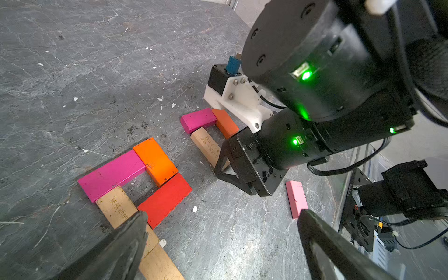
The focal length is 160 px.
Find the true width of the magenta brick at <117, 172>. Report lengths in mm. Around 27 mm, I'd say.
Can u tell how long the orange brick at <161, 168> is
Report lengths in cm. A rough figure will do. I'd say 6 cm.
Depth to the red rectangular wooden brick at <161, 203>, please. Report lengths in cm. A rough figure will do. The depth is 18 cm.
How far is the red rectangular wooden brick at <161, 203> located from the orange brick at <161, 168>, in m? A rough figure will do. I get 0.04 m.
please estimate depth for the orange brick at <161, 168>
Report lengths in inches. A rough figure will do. Depth: 8 in.
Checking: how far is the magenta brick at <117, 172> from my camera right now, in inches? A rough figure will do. 7 in or so.
